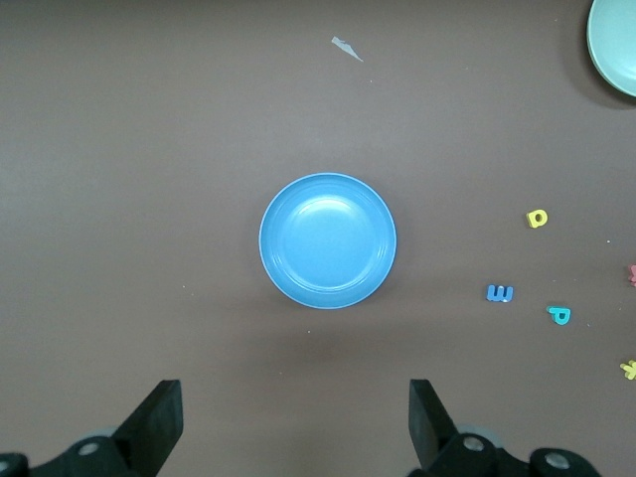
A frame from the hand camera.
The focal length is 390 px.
Operator: the spot at (560, 21) or the spot at (107, 419) nearer to camera
Robot: the spot at (560, 21)
Operator: How far does the spot at (422, 263) sit from the spot at (107, 419)? No need to be exact.
Robot: 0.57 meters
Operator: Camera-to-spot at (597, 119) range? No need to be exact.
Robot: 0.55 meters
Operator: What's the range from the camera to the spot at (139, 371)? No need to be exact.
Robot: 0.61 meters
Operator: In this picture, how far from the camera is the spot at (305, 371)? No need to be exact.
Robot: 0.60 meters
Operator: The spot at (429, 179) is less than 0.4 meters from camera, true? Return a boolean.
Robot: false
